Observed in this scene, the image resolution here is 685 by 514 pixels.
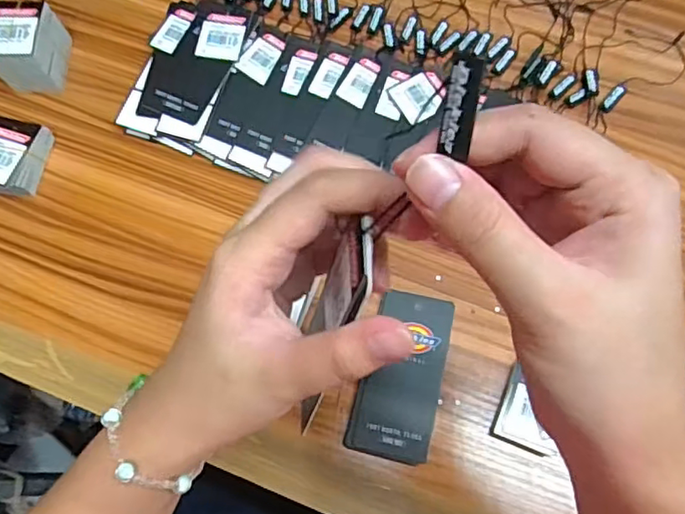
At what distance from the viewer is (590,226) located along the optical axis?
0.164 meters

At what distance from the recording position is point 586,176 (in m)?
0.161

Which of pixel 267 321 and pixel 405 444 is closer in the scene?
pixel 267 321

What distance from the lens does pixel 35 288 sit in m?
0.435

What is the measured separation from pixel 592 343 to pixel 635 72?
402 mm

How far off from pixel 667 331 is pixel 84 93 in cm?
47.9

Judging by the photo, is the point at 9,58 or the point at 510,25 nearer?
the point at 9,58

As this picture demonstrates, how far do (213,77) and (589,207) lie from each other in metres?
0.371

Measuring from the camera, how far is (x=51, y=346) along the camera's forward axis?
417 millimetres

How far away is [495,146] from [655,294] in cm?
5.9

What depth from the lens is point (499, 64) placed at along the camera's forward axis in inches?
18.91

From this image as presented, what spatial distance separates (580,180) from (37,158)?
41.4 centimetres

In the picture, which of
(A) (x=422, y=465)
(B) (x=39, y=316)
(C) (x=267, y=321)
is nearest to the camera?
(C) (x=267, y=321)

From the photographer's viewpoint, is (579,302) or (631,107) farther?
(631,107)

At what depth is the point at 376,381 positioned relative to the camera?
1.276 ft

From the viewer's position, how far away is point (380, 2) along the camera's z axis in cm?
51.4

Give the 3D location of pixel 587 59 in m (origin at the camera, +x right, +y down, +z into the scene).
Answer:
(0.199, -0.160, 0.482)

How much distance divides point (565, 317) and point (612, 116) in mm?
368

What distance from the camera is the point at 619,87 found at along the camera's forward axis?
1.544 ft

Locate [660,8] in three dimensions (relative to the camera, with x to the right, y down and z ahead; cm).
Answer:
(26.8, -20.9, 50.0)

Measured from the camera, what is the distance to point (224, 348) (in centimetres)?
20.6

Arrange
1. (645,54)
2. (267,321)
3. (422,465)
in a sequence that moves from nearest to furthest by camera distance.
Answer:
1. (267,321)
2. (422,465)
3. (645,54)

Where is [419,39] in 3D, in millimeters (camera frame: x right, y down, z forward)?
(64, -179, 496)
